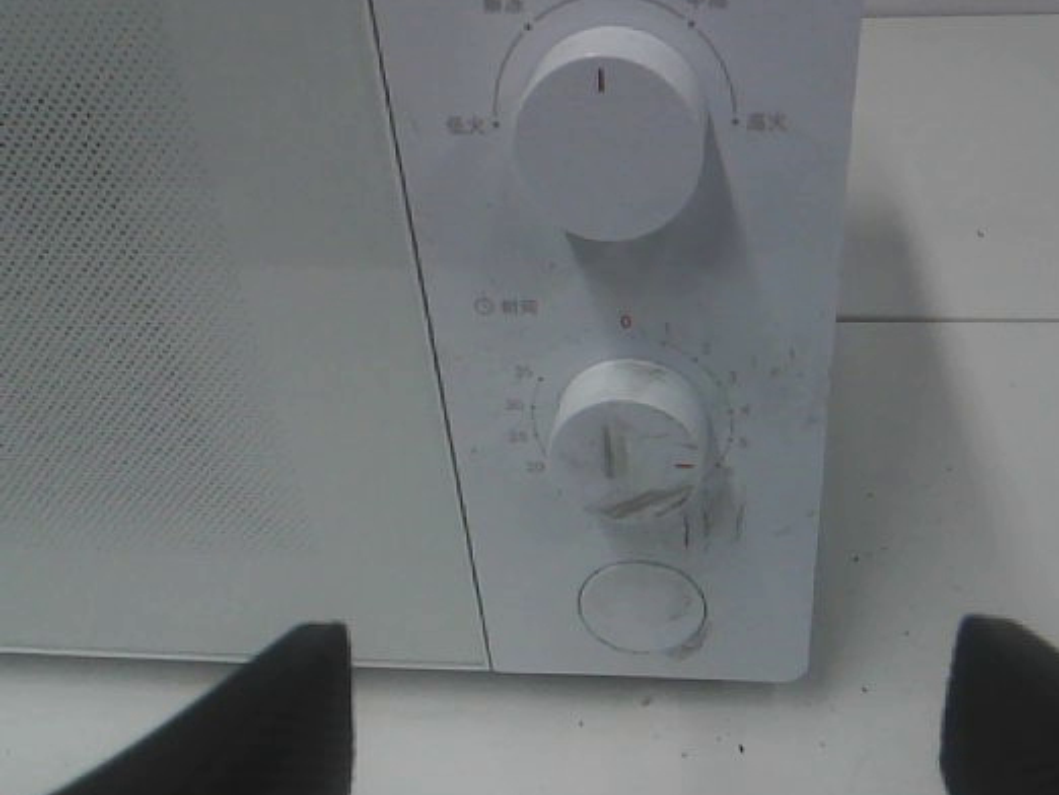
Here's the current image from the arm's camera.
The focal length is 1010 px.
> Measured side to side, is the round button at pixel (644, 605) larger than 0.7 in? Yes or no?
Yes
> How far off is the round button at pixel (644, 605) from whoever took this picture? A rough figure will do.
28 cm
